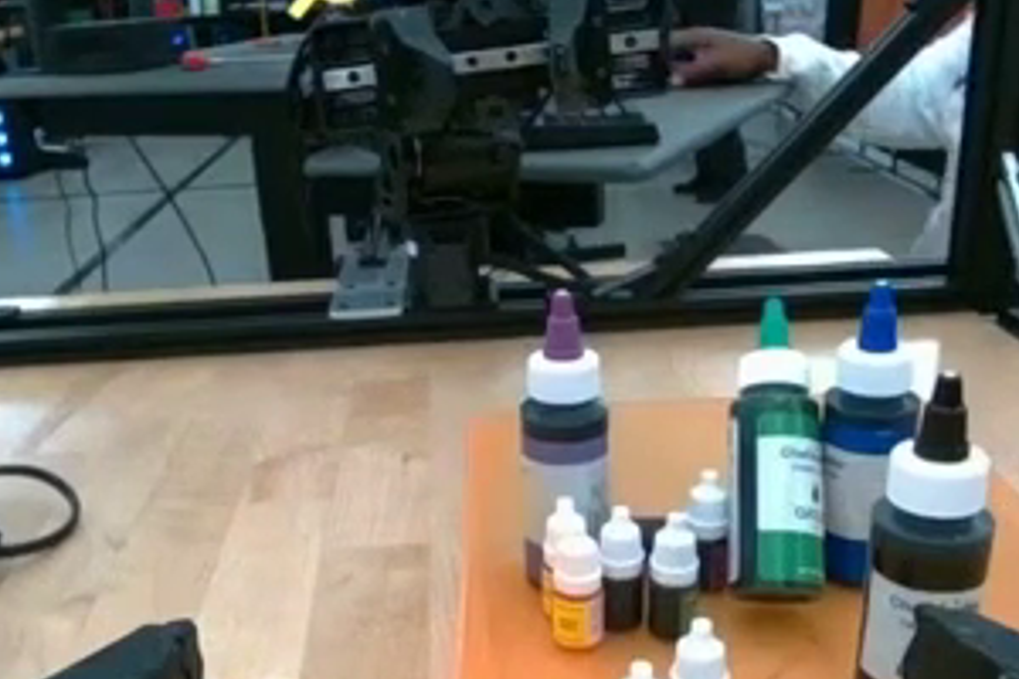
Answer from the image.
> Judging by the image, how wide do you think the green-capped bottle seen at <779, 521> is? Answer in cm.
3.2 cm.
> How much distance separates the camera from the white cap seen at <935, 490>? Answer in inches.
12.5 in.
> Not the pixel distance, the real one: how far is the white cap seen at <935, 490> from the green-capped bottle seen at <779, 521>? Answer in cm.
8.9 cm.
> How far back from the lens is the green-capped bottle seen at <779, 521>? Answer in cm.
40.3 cm.
